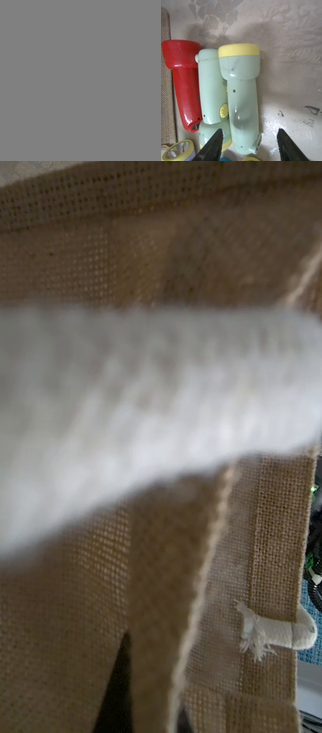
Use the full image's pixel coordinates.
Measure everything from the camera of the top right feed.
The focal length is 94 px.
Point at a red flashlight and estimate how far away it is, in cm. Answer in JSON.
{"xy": [182, 80], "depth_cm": 12.6}
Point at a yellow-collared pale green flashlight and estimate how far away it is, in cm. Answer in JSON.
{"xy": [243, 100], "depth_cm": 9.9}
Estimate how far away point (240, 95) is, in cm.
9.9
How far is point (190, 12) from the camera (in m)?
0.148
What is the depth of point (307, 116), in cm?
11.6
